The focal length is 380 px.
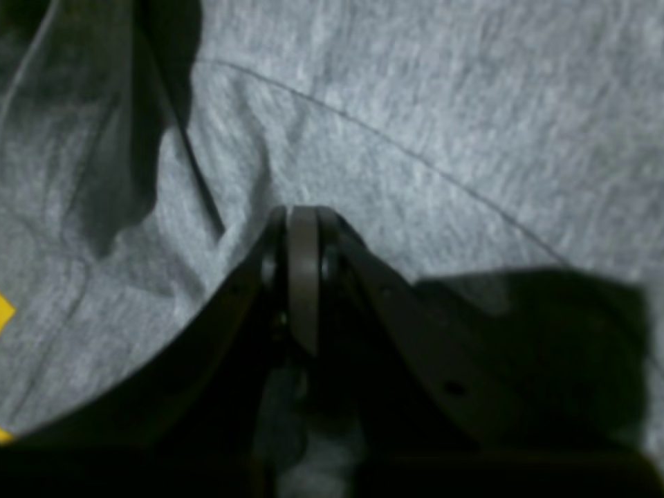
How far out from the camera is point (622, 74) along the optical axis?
77 mm

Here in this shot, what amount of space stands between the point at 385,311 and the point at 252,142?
0.224ft

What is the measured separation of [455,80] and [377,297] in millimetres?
54

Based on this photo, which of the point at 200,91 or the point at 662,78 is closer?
the point at 662,78

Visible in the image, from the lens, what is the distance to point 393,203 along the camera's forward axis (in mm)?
101

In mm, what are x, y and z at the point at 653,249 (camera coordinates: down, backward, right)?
(0, -79, 64)

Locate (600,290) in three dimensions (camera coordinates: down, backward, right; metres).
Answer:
(0.009, -0.086, 0.058)

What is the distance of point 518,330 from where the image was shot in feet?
0.308

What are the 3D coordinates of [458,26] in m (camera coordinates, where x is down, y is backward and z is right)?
(-0.050, -0.087, 0.028)

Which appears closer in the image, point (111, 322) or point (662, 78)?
point (662, 78)

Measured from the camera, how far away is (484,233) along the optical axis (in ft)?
0.303

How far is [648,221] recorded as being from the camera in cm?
7.9

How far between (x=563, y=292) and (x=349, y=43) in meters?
0.079

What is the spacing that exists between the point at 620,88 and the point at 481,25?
0.101ft

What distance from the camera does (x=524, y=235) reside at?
0.293 feet

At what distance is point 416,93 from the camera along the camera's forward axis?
0.094 meters

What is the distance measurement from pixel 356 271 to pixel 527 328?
0.044 metres

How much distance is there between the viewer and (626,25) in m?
0.076

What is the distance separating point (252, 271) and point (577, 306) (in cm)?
7.4

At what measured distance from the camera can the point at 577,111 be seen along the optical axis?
0.081 m

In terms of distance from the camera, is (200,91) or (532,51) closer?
(532,51)
